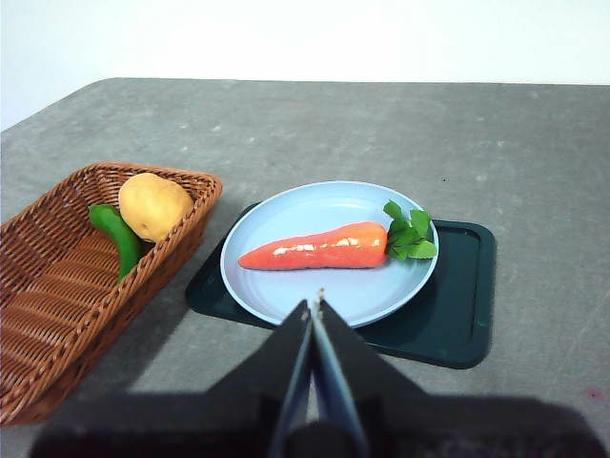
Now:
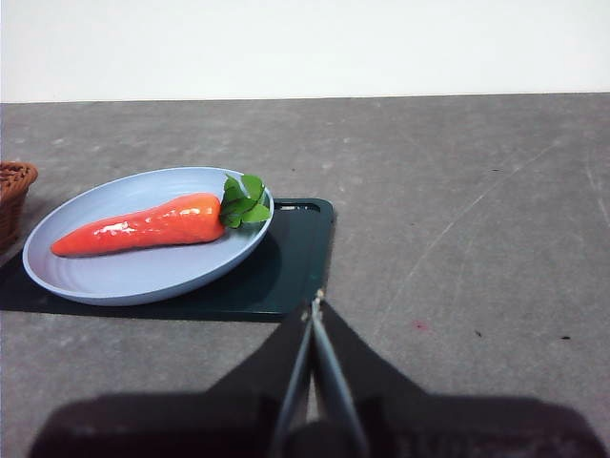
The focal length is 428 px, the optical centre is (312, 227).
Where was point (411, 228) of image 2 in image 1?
[581, 271]
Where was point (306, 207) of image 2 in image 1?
[465, 233]
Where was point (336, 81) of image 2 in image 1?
[488, 66]
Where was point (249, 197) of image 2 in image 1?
[413, 228]
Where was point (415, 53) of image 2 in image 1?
[586, 39]
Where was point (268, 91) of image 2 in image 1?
[410, 74]
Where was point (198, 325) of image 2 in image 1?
hidden
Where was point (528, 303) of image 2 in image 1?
out of view
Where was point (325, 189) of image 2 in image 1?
[481, 209]
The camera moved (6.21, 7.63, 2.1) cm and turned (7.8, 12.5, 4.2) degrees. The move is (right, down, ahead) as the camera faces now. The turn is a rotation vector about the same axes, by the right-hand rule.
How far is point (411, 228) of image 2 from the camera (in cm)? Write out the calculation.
Same point in image 1: (581, 271)
Lens distortion: small
Corrected for the turn = (581, 271) rotated by (-7.8, -12.5, -4.2) degrees = (473, 308)
Disparity in y = 308 - 228 = 80 px
Pixels from centre = 308 - 227 = 81 px
Depth = (focal length · move down - pixels from centre · move ahead) / disparity = (428 · 7.63 - 81 · 2.1) / 80 = (3265.64 - 170.1) / 80 = 3095.54 / 80 = 38.7 cm
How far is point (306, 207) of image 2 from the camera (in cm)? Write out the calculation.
Same point in image 1: (465, 233)
Lens distortion: small
Corrected for the turn = (465, 233) rotated by (-7.8, -12.5, -4.2) degrees = (369, 283)
Disparity in y = 283 - 207 = 76 px
Pixels from centre = 283 - 227 = 56 px
Depth = (focal length · move down - pixels from centre · move ahead) / disparity = (428 · 7.63 - 56 · 2.1) / 76 = (3265.64 - 117.6) / 76 = 3148.04 / 76 = 41.4 cm
